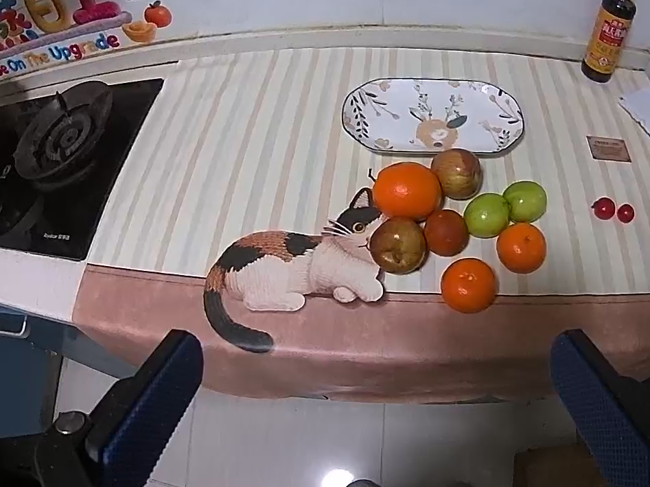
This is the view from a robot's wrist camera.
(1) How broad is the brown pear at (399, 245)? Answer in cm.
Solution: 6.7
(2) How much is the distance from the gas stove at (50, 155) to the empty oval floral plate at (433, 115)? Answer in cm.
Solution: 71.1
(3) Tell me which of the empty oval floral plate at (433, 115) and the brown pear at (399, 245) sits nearer to the lens.
Solution: brown pear
(4) How far is the soy sauce bottle at (611, 28) away from the brown pear at (399, 245)? Answer in cm.
Solution: 53.0
